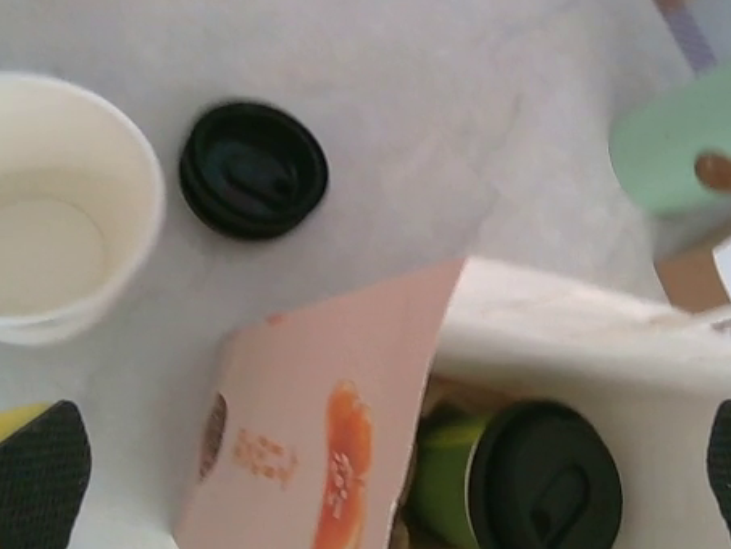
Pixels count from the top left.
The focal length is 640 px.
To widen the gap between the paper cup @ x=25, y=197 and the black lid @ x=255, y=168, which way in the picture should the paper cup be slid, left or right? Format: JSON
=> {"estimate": "left"}
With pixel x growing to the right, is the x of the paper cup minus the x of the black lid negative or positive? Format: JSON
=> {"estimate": "negative"}
